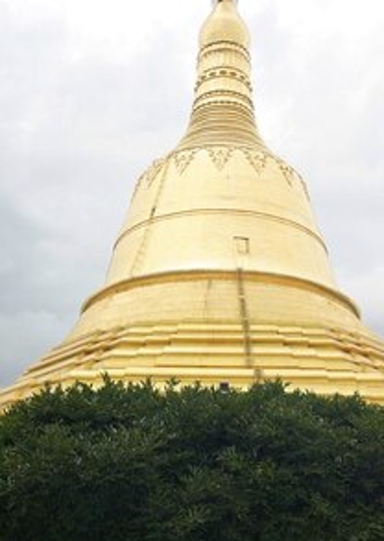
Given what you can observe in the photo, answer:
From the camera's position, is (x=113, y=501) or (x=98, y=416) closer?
(x=113, y=501)

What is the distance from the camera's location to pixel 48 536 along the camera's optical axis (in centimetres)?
991

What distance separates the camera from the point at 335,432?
10530 mm

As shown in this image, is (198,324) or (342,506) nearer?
(342,506)

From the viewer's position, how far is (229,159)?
3370 cm

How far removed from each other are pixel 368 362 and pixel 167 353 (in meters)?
7.87

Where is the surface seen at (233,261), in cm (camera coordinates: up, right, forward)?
(34, 172, 2953)

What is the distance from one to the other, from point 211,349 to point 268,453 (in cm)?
1454

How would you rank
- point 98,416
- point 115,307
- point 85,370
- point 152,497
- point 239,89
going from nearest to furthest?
point 152,497, point 98,416, point 85,370, point 115,307, point 239,89

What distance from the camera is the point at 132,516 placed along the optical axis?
964cm

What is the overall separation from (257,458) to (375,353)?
1912cm

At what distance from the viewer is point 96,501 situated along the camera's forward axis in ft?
31.3

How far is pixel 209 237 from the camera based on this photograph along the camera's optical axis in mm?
30398

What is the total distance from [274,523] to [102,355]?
1744cm

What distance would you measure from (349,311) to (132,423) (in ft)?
73.4

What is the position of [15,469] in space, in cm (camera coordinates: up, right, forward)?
(-265, -233, 954)

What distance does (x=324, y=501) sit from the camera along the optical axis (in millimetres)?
9603

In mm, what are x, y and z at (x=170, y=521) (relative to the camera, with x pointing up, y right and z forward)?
(-3229, -271, 9100)

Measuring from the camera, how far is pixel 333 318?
29.4m

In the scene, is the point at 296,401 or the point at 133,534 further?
the point at 296,401

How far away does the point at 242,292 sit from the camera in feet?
93.1

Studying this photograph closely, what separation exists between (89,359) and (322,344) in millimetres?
8577

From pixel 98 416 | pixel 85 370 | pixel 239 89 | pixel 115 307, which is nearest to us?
pixel 98 416
